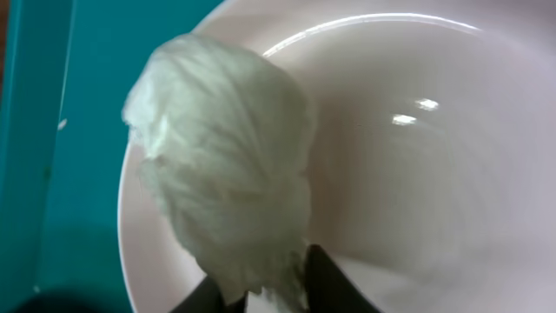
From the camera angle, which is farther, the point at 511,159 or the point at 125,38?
the point at 125,38

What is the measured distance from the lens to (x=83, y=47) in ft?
0.418

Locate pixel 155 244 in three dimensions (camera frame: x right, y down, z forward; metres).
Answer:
(-0.047, 0.035, 0.110)

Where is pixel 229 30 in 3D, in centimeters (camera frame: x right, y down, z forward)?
(-1.5, -4.0, 9.1)

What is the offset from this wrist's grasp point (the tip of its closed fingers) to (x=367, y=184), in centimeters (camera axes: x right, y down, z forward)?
(3.3, -2.4, 0.7)

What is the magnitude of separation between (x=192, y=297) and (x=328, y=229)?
60 mm

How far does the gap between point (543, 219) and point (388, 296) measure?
0.182 ft

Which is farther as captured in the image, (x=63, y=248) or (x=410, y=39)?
(x=63, y=248)

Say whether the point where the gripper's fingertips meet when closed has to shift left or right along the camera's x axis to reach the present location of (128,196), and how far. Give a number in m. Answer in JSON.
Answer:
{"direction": "left", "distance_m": 0.055}

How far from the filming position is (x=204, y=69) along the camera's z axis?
3.02 inches

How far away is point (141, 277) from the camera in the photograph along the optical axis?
0.356ft

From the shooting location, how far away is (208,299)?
0.213 feet

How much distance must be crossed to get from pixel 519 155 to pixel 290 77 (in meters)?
0.077

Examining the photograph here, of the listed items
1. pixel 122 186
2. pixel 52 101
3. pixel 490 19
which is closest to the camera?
pixel 490 19

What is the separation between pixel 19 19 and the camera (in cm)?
12.0

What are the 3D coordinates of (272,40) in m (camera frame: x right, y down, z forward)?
(-0.001, -0.038, 0.094)

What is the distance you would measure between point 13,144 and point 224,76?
12.2 centimetres

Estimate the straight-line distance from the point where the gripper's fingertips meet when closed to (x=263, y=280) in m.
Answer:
0.022

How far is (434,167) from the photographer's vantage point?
0.096 metres

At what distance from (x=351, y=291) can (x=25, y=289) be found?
0.585 ft

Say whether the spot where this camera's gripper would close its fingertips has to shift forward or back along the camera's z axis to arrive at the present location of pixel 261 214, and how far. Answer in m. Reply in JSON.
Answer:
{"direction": "back", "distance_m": 0.020}

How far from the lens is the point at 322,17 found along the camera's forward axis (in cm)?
9.1

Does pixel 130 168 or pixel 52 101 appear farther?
pixel 52 101

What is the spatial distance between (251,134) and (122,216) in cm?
6.5

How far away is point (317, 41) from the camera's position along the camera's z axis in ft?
0.308

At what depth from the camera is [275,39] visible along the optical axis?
9.4 cm

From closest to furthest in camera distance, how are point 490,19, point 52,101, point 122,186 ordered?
1. point 490,19
2. point 122,186
3. point 52,101
